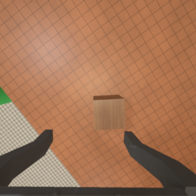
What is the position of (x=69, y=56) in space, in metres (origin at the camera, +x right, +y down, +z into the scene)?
(-0.057, -0.084, 0.252)

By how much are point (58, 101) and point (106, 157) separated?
16.6cm

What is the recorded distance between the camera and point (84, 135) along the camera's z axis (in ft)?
0.915

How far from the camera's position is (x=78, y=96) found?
265 millimetres

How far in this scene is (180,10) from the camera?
0.813 ft

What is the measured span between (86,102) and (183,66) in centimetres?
21.2

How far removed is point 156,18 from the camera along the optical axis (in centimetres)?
24.8

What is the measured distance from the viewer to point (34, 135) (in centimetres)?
108.5

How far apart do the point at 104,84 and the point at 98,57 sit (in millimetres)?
54

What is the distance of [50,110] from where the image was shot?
0.878 feet

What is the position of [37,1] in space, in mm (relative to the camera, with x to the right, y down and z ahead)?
(-114, -181, 235)

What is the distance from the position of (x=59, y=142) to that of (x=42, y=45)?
20.8cm

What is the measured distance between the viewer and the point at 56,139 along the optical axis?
0.278 m

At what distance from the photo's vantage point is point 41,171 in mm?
1139

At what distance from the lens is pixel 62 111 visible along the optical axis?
26.9 centimetres

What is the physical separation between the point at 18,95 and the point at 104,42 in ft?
0.685

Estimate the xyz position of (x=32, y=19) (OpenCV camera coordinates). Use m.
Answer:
(-0.127, -0.151, 0.239)
